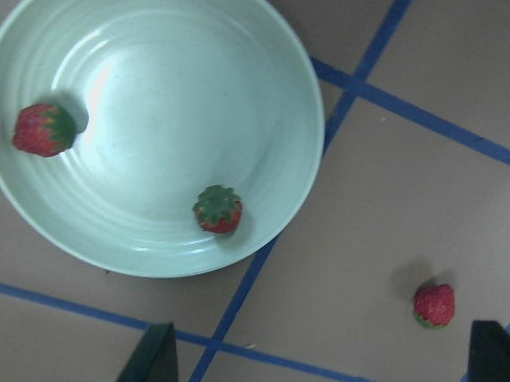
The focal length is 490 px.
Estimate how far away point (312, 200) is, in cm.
34.8
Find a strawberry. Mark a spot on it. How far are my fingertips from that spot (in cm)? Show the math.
Where the fingertips would meet: pixel (320, 332), depth ≈ 15.9 cm
Strawberry: pixel (218, 209), depth ≈ 30.9 cm
Ahead = object depth − fingertip depth = 30.9 − 15.9 = 15.0 cm
Right of the fingertips ≈ -5.4 cm
Down from the fingertips ≈ -4.1 cm
Straight-line distance = √(ahead² + right² + down²) = √(15.0² + (-5.4)² + (-4.1)²) = 16.5 cm
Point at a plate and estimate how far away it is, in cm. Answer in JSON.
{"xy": [185, 80], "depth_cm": 29.2}
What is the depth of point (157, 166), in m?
0.317
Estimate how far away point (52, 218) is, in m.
0.312
